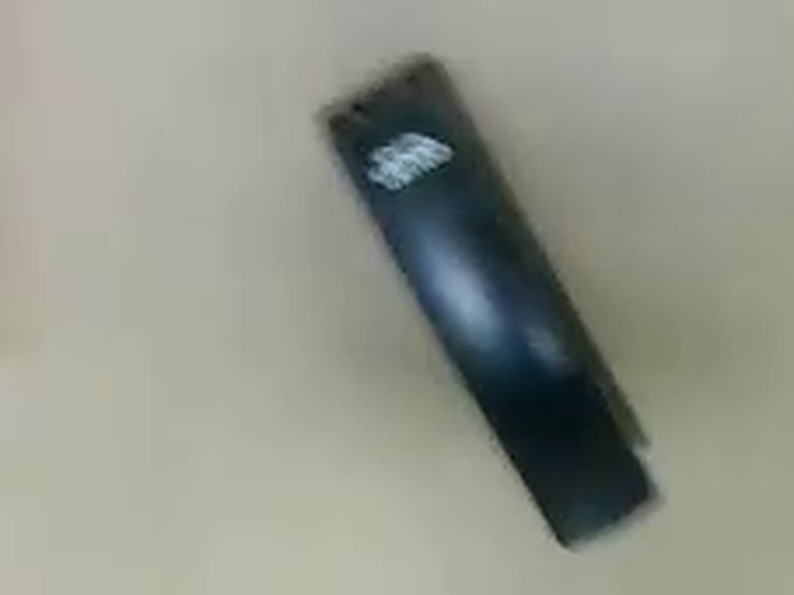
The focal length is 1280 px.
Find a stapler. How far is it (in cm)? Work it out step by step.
Location: (487, 302)
Edge pixels: (373, 83), (618, 523)
Apparent size = sqrt((618 - 373)**2 + (523 - 83)**2) = 504 px
Real size ~ 11.4 cm
Depth = focal length * real size / apparent size = 1280 * 11.4 / 504 = 29.0 cm
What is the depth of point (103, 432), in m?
0.326
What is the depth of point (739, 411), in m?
0.329
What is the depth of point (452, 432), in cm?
32.9
